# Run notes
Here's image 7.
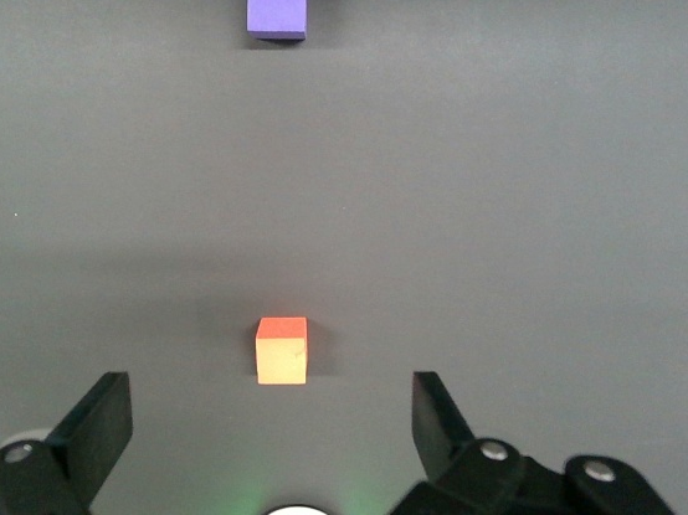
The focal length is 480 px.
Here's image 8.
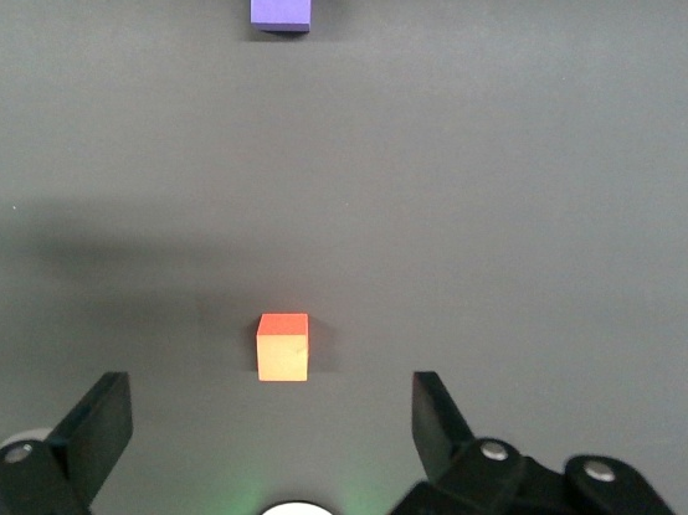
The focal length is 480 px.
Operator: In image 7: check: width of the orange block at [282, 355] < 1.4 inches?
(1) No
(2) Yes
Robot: 1
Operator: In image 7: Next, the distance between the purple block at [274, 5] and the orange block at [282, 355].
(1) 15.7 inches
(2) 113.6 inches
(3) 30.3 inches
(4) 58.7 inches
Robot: 1
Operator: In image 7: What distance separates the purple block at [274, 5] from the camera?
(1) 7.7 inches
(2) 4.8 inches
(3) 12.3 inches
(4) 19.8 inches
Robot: 4
